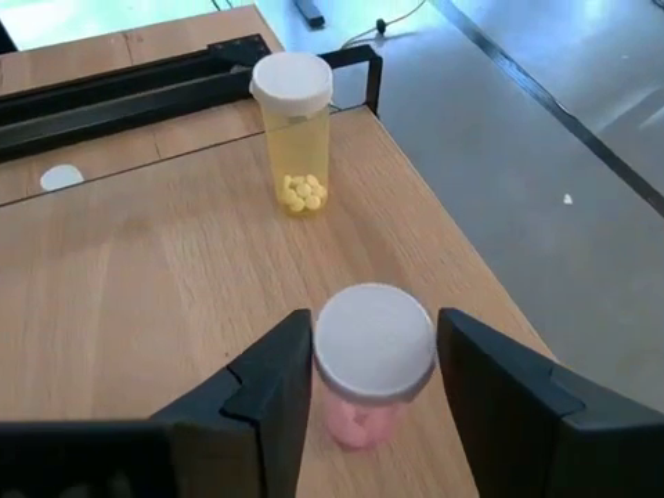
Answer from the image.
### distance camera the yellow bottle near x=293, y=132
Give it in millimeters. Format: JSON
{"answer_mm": 159}

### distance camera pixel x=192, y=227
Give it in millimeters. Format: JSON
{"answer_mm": 189}

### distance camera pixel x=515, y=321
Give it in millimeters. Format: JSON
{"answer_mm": 166}

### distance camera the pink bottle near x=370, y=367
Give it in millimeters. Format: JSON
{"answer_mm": 92}

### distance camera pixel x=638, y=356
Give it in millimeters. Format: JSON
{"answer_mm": 1180}

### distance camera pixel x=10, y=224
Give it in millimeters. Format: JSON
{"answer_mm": 188}

